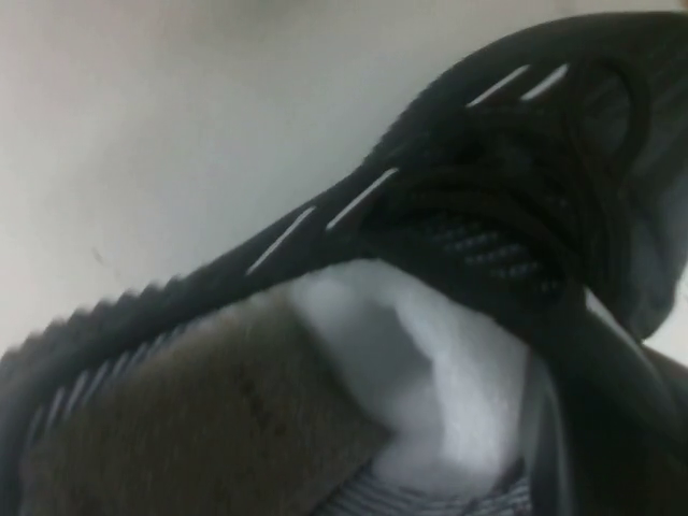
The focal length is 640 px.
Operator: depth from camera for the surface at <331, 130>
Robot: roughly 0.240 m
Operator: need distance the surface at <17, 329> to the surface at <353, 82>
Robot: roughly 0.147 m
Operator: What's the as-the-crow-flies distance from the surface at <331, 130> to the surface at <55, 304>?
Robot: roughly 0.115 m
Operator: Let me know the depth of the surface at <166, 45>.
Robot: roughly 0.230 m
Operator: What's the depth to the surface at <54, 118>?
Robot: roughly 0.223 m
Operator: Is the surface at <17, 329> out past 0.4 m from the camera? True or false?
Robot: false
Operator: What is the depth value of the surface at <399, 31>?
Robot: roughly 0.245 m
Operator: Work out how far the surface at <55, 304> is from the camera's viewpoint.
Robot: roughly 0.224 m
